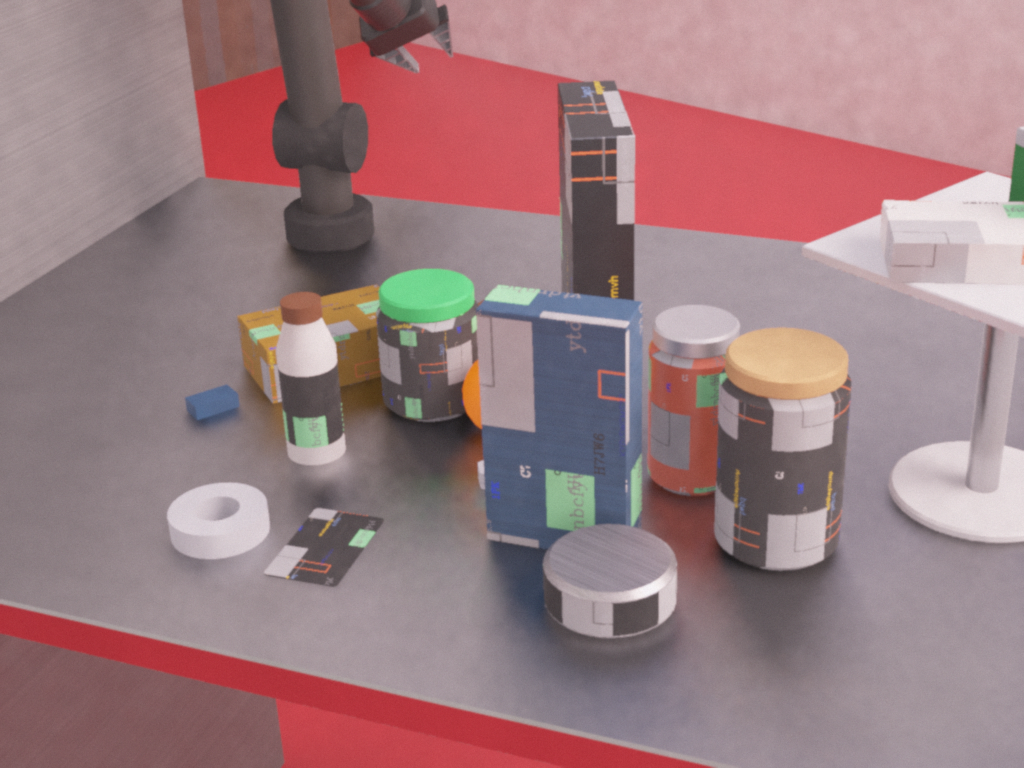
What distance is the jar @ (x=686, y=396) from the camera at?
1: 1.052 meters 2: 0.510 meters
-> 1
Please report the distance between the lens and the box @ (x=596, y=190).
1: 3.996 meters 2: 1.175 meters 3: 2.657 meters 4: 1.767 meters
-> 2
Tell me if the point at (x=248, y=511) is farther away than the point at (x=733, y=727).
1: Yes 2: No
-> 1
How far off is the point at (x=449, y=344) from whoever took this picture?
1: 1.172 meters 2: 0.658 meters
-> 1
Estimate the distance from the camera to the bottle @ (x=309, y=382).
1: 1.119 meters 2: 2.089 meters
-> 1
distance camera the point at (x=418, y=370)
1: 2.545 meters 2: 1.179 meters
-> 2
